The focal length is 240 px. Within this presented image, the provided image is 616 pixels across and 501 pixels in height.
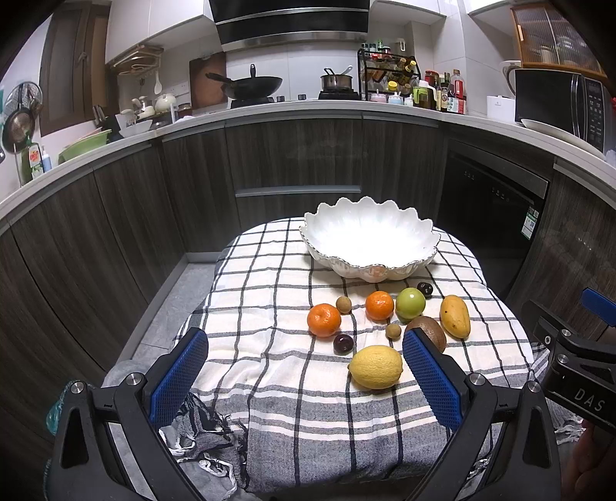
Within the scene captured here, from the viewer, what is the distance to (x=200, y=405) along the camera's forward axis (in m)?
0.23

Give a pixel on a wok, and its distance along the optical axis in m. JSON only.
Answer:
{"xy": [250, 84], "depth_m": 0.897}

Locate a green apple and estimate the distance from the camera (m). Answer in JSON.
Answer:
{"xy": [410, 303], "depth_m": 0.327}

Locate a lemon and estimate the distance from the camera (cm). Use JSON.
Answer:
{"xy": [376, 366], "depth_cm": 23.3}

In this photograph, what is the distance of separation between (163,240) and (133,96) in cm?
116.1

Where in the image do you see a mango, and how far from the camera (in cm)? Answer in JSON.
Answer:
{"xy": [454, 315], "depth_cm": 30.1}

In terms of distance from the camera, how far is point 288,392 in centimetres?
25.8

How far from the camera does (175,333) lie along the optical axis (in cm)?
91.3

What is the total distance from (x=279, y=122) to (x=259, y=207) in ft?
1.37

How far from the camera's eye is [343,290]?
1.355 feet

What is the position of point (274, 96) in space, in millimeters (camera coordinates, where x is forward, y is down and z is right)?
(1234, -1051, -196)

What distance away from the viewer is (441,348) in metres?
0.25

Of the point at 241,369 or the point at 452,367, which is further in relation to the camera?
the point at 241,369

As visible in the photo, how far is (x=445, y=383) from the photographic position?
0.07m

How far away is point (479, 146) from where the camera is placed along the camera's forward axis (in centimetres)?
60.7

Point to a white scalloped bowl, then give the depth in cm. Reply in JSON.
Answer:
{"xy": [369, 246], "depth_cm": 51.1}

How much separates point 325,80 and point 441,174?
74.0 cm

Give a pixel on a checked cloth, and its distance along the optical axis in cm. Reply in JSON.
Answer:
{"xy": [269, 292], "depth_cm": 41.3}

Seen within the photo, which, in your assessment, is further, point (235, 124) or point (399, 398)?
point (235, 124)

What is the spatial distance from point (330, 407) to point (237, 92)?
129.6 centimetres

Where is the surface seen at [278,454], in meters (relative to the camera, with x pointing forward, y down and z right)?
(0.190, 0.206, -0.029)

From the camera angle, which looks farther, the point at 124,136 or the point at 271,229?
the point at 124,136

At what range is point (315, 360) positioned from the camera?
0.30m
